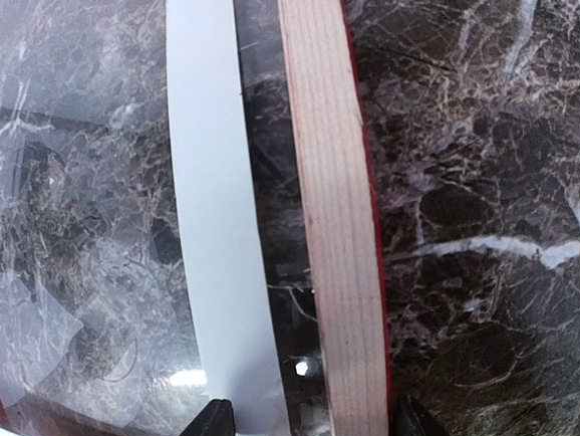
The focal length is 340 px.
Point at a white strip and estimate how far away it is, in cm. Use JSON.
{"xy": [213, 176], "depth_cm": 11.0}
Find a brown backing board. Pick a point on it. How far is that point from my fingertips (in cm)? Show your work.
Where the fingertips would meet: pixel (313, 416), depth ≈ 9.4 cm
Brown backing board: pixel (339, 210), depth ≈ 8.2 cm
Ahead = object depth - fingertip depth = 8.2 - 9.4 = -1.2 cm
Right of the fingertips ≈ 0.6 cm
Down from the fingertips ≈ -5.9 cm
Distance = sqrt(ahead^2 + right^2 + down^2) = sqrt((-1.2)^2 + 0.6^2 + (-5.9)^2) = 6.1 cm
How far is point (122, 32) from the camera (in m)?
0.114
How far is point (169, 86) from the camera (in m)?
0.110
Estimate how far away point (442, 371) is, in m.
0.099
